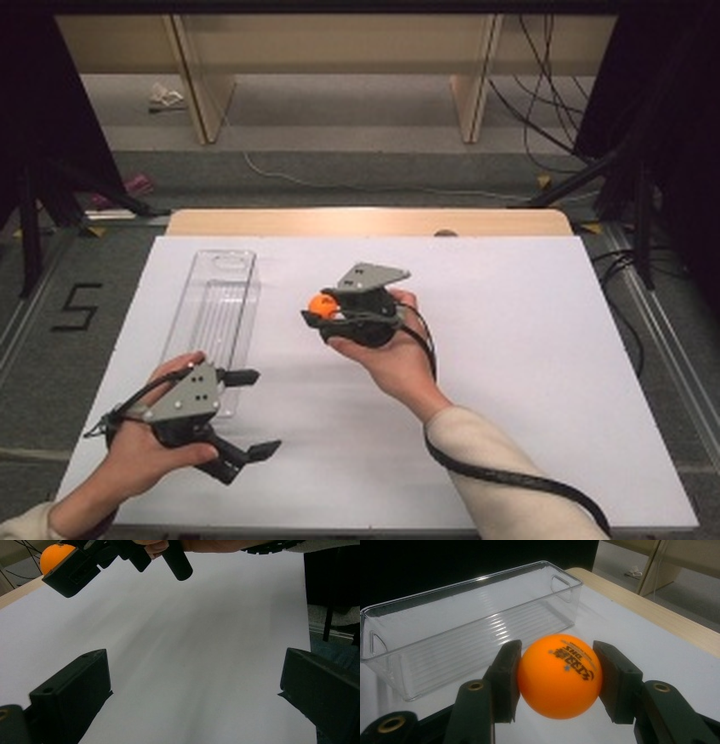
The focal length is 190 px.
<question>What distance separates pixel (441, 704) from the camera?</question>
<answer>205 mm.</answer>
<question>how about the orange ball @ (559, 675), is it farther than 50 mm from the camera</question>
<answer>Yes.</answer>
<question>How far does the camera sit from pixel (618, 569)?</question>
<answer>2101 mm.</answer>
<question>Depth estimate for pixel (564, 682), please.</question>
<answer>67 mm.</answer>
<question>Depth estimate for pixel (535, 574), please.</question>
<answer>313 mm.</answer>
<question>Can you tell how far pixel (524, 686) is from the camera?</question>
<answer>76 mm.</answer>
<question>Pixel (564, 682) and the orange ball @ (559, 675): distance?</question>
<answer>3 mm.</answer>
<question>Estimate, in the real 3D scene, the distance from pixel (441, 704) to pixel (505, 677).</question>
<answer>176 mm.</answer>
